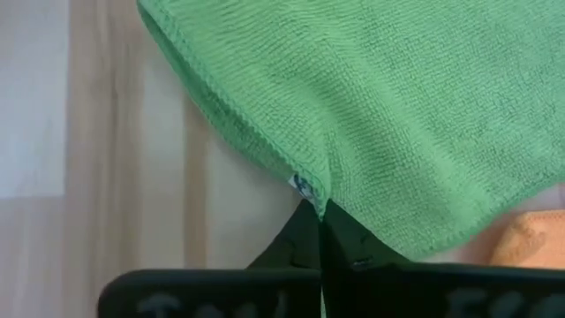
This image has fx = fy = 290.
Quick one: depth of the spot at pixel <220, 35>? 10.8 cm.
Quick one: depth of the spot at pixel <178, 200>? 11.0 cm.
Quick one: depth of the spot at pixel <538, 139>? 12.9 cm.
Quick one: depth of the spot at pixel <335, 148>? 11.4 cm.
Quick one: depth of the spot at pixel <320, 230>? 8.5 cm.
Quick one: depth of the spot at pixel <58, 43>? 10.8 cm.
